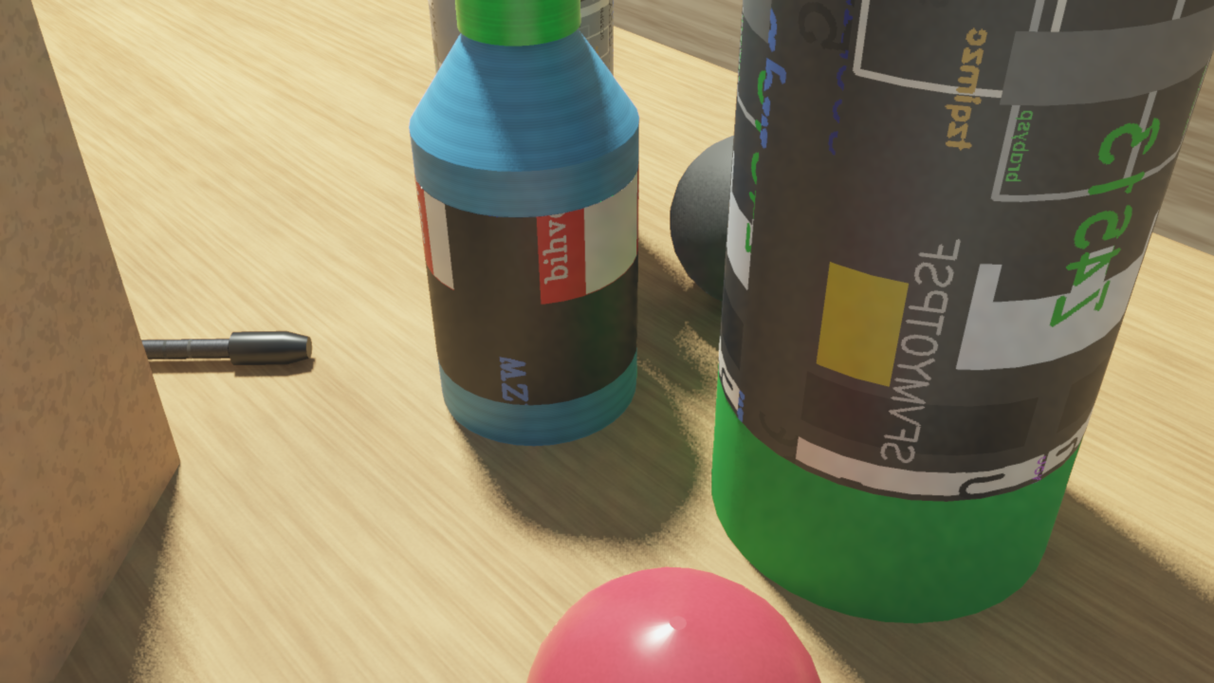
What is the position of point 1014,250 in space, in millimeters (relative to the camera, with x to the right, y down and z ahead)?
(73, -16, 194)

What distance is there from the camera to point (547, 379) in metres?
0.292

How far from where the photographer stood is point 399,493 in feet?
0.955

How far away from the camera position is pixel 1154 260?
0.383 metres

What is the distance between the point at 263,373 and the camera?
334mm

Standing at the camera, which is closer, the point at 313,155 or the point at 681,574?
the point at 681,574

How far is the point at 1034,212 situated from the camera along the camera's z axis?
19.0 cm

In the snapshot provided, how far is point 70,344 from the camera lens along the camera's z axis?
245 mm

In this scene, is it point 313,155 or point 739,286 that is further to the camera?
point 313,155

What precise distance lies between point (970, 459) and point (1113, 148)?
7.0 centimetres

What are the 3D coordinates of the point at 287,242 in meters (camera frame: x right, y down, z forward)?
(-0.117, -0.036, 0.397)

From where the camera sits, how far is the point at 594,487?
0.960ft

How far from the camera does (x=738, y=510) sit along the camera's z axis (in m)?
0.268

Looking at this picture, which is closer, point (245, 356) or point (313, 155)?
point (245, 356)

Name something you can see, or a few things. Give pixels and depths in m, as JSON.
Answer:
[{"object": "bottle", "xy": [529, 225], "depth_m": 0.264}]

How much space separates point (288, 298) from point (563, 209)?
0.144 meters

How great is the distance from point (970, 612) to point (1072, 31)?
142 millimetres

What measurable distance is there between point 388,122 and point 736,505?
0.283 m
